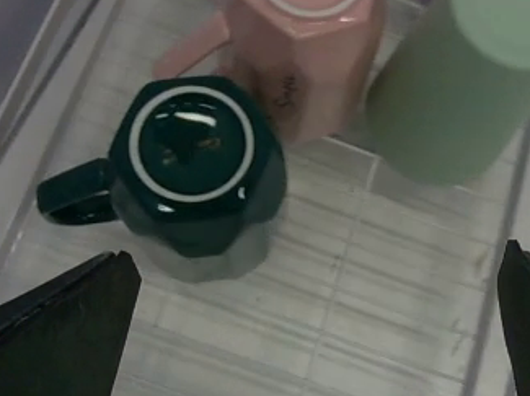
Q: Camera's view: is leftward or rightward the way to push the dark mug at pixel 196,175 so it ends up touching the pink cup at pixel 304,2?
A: Rightward
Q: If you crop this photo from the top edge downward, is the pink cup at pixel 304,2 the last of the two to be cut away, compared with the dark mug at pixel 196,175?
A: No
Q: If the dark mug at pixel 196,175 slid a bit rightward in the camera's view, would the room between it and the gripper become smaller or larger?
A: Smaller
